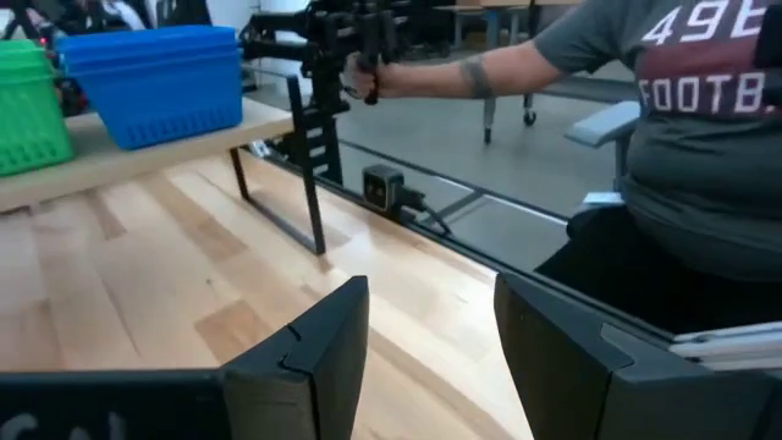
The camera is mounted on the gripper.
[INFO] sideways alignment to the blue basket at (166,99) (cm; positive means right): -18
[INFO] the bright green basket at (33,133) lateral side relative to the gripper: left
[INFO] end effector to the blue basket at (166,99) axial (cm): 21
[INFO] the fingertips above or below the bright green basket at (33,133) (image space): below
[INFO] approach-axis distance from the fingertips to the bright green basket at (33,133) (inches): 7
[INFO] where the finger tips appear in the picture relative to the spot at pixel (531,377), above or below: above
